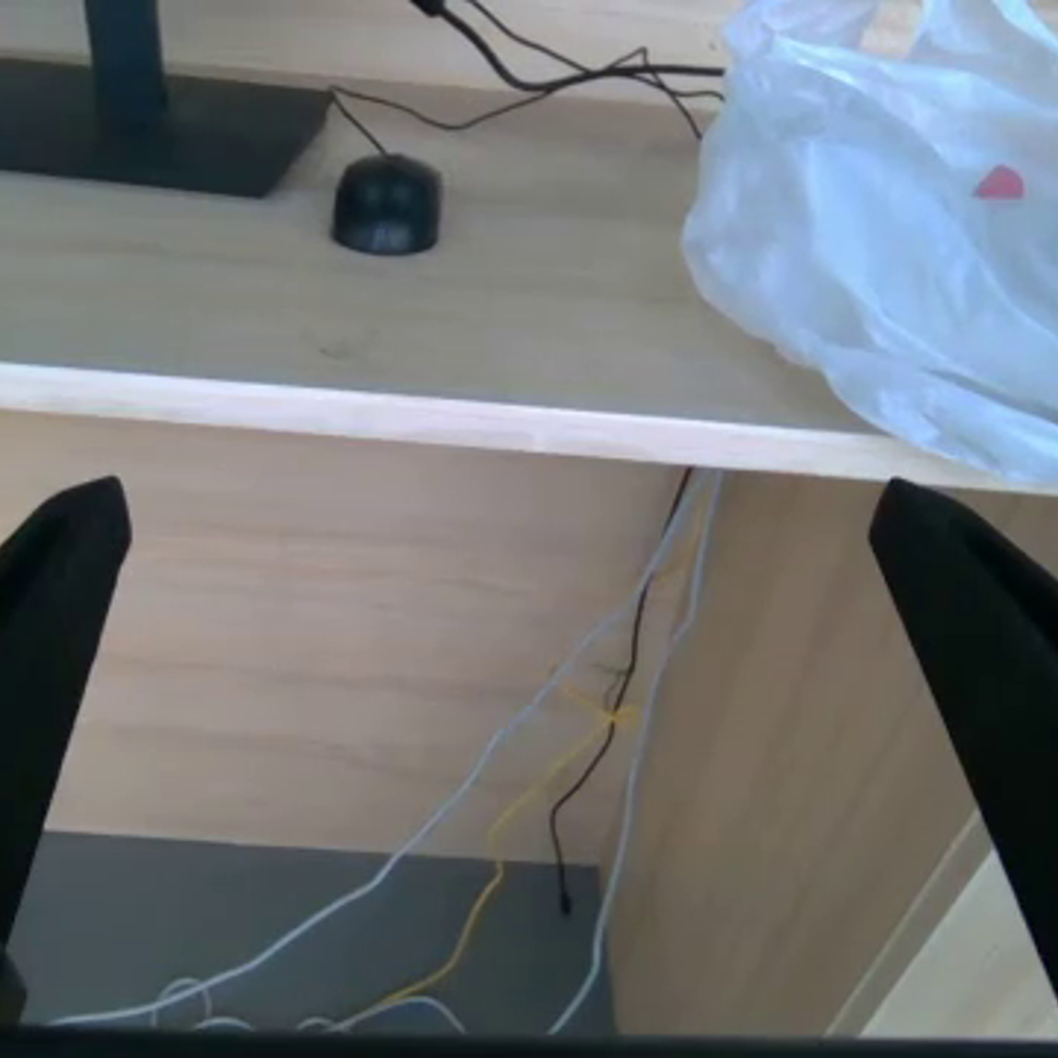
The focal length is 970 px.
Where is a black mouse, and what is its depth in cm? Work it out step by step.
Location: (389, 201)
Edges: (336, 205), (439, 205)
Apparent span = 439 - 336 = 103 px
Real span ≈ 4.8 cm
Depth = focal length · real span / apparent span = 970 · 4.8 / 103 = 45.2 cm
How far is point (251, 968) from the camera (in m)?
1.101
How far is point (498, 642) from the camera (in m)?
1.001
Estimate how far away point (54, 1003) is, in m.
1.071
